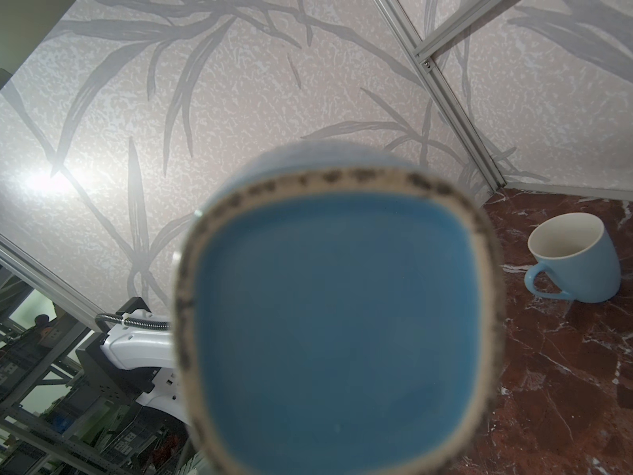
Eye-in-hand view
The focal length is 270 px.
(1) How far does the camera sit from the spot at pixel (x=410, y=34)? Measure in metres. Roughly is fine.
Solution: 0.62 metres
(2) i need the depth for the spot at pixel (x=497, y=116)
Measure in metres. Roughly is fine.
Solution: 0.60 metres
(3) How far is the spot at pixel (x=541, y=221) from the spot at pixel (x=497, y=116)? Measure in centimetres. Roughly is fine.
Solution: 24 centimetres
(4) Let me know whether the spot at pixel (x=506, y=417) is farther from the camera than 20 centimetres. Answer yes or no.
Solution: yes
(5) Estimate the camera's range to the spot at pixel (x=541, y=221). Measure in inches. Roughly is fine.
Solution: 21 inches
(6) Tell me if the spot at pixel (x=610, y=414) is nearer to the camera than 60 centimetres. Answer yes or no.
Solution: yes
